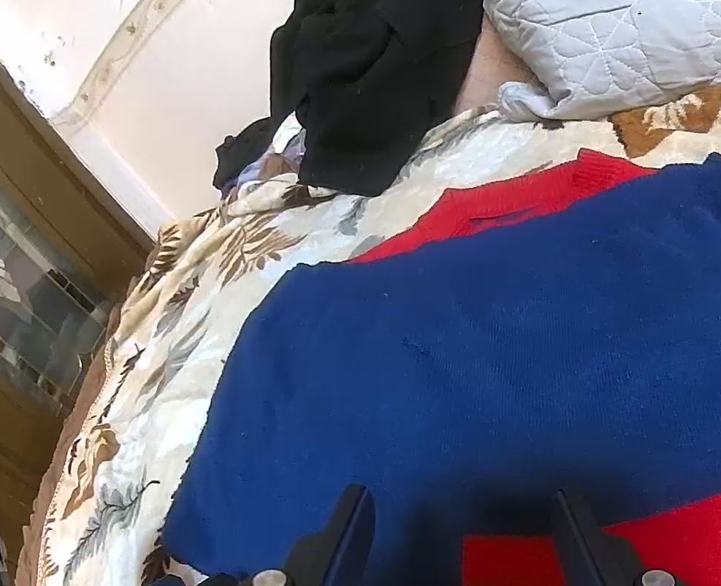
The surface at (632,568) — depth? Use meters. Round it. 0.06 m.
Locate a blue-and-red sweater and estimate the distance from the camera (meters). (560,373), 0.17 m
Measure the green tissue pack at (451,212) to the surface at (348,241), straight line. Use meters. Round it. Not in the image.
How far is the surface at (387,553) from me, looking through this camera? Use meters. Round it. 0.16 m.
